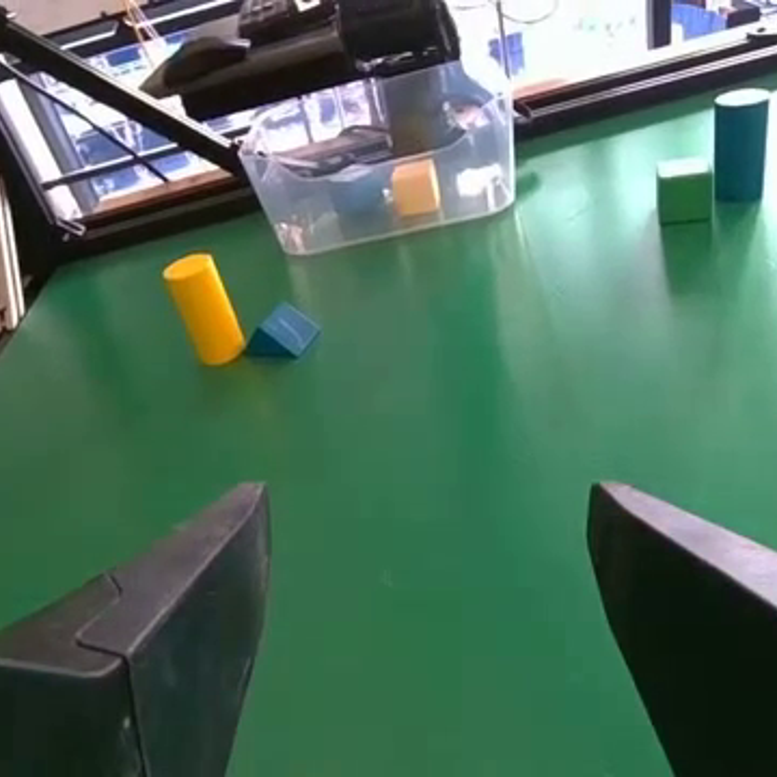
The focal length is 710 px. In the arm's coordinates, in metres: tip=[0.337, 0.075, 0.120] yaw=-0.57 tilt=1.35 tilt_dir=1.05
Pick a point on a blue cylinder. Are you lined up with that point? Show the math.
Blue cylinder: pixel (739, 106)
Where the gripper would land if lowered vertically: below the image
Error right in the image: about 0.202 m
Error up in the image: about 0.372 m
Image right, in the arm's axes = (cos(yaw), sin(yaw)) = (cos(-0.57), sin(-0.57)) = (0.842, -0.540)
Image up, in the arm's axes = (-sin(yaw), cos(yaw)) = (0.540, 0.842)
Move = error right * image right + error up * image up = 0.202 * (0.842, -0.540) + 0.372 * (0.540, 0.842) = (0.371, 0.204) m
New position = tip + move = (0.337, 0.075) + (0.371, 0.204) = (0.708, 0.279) m
Distance to move = sqrt(0.371^2 + 0.204^2) = 0.423 m
Lined up (within 0.02 m)? 0.423 >= 0.02, so no
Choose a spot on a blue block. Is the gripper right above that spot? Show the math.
Blue block: pixel (283, 335)
Where the gripper would land if lowered vertically: below the image
Error right in the image: about -0.094 m
Error up in the image: about 0.289 m
Image right, in the arm's axes = (cos(yaw), sin(yaw)) = (cos(-0.57), sin(-0.57)) = (0.842, -0.540)
Image up, in the arm's axes = (-sin(yaw), cos(yaw)) = (0.540, 0.842)
Move = error right * image right + error up * image up = -0.094 * (0.842, -0.540) + 0.289 * (0.540, 0.842) = (0.077, 0.294) m
New position = tip + move = (0.337, 0.075) + (0.077, 0.294) = (0.414, 0.369) m
Distance to move = sqrt(0.077^2 + 0.294^2) = 0.304 m
Lined up (within 0.02 m)? 0.304 >= 0.02, so no
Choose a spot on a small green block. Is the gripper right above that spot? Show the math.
Small green block: pixel (683, 173)
Where the gripper would land if lowered vertically: below the image
Error right in the image: about 0.163 m
Error up in the image: about 0.356 m
Image right, in the arm's axes = (cos(yaw), sin(yaw)) = (cos(-0.57), sin(-0.57)) = (0.842, -0.540)
Image up, in the arm's axes = (-sin(yaw), cos(yaw)) = (0.540, 0.842)
Move = error right * image right + error up * image up = 0.163 * (0.842, -0.540) + 0.356 * (0.540, 0.842) = (0.329, 0.212) m
New position = tip + move = (0.337, 0.075) + (0.329, 0.212) = (0.666, 0.287) m
Distance to move = sqrt(0.329^2 + 0.212^2) = 0.391 m
Lined up (within 0.02 m)? 0.391 >= 0.02, so no
